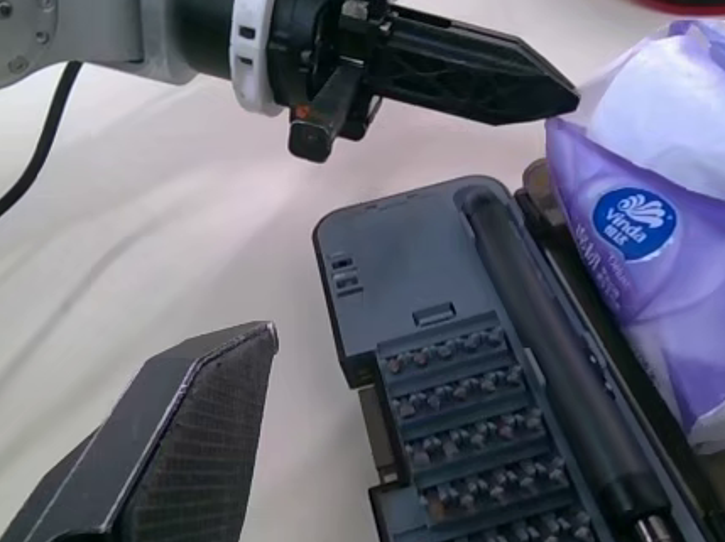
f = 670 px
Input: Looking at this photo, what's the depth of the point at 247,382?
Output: roughly 90 millimeters
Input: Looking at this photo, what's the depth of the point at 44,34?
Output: roughly 225 millimeters
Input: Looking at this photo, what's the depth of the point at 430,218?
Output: roughly 264 millimeters
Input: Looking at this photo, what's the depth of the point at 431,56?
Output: roughly 223 millimeters
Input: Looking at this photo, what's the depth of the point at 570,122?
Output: roughly 224 millimeters
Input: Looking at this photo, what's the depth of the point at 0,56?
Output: roughly 222 millimeters
